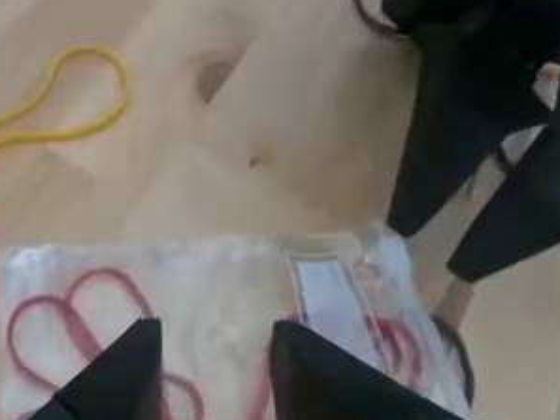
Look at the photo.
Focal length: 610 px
<question>Can you tell if point (479,349) is more than 17 cm away from the camera? True or false?</question>
<answer>True</answer>
<question>How far is point (349,194) from me, looking through this camera in centimeters?</question>
<answer>26.4 cm</answer>
<question>Camera-to-point (462,311) range in centimeters?</question>
<answer>25.9 cm</answer>
<question>Compare the depth of point (359,91) and point (195,338). Which is farther?</question>
<answer>Point (359,91)</answer>
<question>What distance separates point (153,153) from the camera in centimeters?</question>
<answer>24.0 cm</answer>
<question>what depth is point (417,140) at
Report lengths in centimeters.</question>
<answer>24.0 cm</answer>
